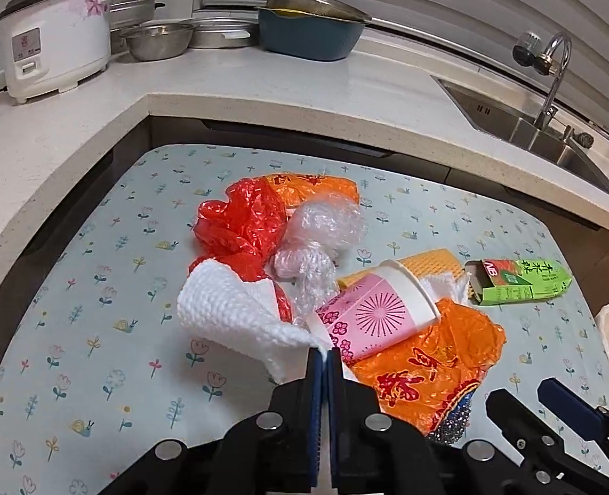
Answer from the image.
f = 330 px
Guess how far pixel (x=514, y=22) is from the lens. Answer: ~71 centimeters
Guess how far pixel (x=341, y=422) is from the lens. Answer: ~8 centimeters
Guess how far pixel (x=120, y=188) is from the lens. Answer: ~39 centimeters
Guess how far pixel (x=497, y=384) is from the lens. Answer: ~25 centimeters
